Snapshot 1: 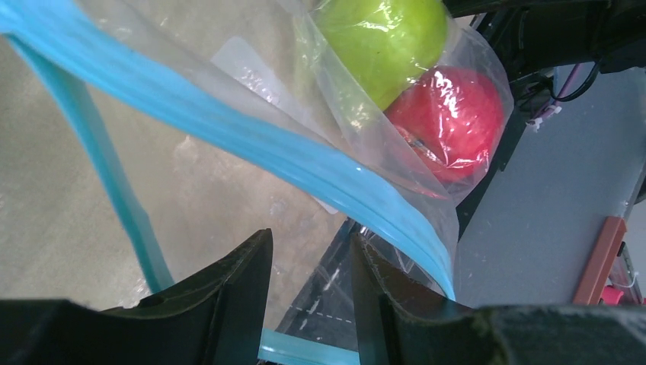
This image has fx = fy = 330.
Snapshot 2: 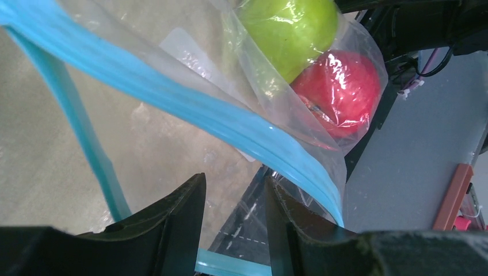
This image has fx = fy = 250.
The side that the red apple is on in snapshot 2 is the right.
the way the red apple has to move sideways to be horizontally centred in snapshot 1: left.
